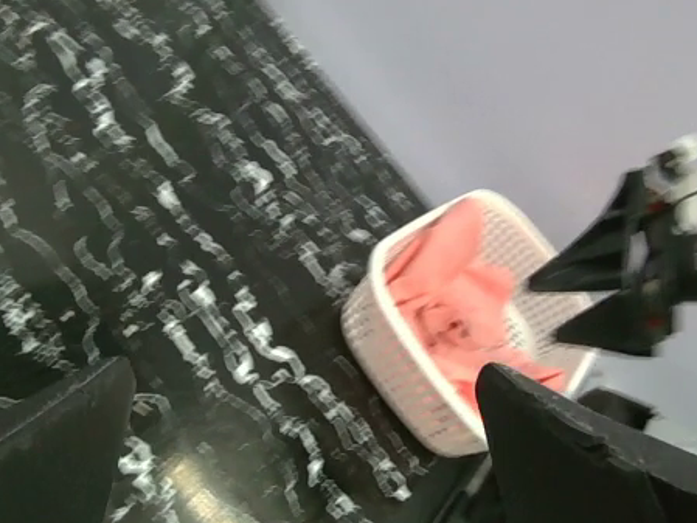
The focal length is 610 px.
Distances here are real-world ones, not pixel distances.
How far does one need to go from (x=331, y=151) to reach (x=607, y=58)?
13.81 inches

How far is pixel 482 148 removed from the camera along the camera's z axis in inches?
34.24

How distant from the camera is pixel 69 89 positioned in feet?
1.86

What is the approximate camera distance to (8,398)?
1.242 ft

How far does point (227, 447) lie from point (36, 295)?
0.602 ft

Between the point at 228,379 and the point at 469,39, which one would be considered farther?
the point at 469,39

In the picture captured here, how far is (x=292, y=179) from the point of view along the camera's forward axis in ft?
2.30

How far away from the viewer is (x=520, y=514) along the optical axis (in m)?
0.12

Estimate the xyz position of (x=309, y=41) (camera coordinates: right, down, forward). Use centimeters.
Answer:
(-5.9, -32.8, 92.0)

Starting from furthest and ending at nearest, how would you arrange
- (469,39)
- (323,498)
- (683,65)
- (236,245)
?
(469,39), (683,65), (236,245), (323,498)

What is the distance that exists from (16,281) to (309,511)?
0.936 ft

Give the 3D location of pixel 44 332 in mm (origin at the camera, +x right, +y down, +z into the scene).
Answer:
(-219, 51, 419)

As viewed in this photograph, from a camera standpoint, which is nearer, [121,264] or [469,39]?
[121,264]

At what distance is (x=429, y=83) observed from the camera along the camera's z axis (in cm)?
88.0

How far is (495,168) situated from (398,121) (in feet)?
0.53

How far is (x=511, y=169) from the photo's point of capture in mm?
859

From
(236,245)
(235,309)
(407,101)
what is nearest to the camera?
(235,309)

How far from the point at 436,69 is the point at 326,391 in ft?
1.71

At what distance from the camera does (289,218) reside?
0.66m

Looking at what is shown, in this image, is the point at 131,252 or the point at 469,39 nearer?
the point at 131,252

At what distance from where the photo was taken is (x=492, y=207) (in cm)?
79.1

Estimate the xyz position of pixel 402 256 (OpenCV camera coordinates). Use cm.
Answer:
(5.5, -0.4, 63.2)

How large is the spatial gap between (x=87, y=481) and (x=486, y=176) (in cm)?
82.0
